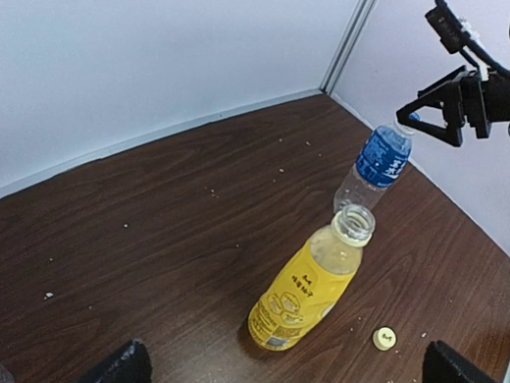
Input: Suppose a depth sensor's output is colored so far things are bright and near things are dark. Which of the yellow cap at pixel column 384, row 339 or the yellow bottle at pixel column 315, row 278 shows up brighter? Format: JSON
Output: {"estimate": "the yellow cap"}
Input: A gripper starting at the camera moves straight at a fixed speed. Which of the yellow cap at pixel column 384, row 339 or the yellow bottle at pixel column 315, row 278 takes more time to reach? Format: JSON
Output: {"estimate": "the yellow cap"}
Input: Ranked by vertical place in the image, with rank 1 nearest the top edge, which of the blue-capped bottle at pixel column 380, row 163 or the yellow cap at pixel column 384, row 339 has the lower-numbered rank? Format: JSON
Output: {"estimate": "the blue-capped bottle"}
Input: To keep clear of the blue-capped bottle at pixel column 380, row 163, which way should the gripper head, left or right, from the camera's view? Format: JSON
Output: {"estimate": "left"}
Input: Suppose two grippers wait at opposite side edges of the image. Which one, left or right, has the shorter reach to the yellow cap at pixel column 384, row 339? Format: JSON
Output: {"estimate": "right"}
